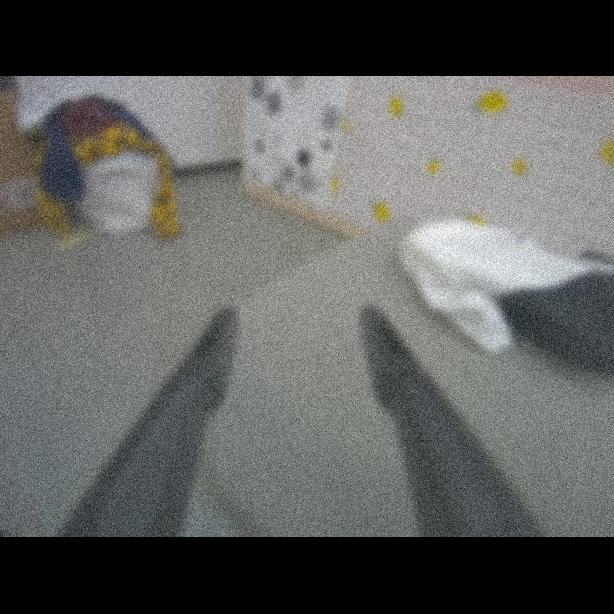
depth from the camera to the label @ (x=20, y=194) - 40 in
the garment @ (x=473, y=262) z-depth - 13 in
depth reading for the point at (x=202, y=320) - 33 in
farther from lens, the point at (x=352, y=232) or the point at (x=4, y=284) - the point at (x=352, y=232)
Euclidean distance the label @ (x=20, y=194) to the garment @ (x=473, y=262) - 57 in
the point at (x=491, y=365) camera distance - 12 in
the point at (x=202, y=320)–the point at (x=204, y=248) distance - 16 in
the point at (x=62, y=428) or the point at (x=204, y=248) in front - the point at (x=62, y=428)
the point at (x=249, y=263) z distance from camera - 43 in
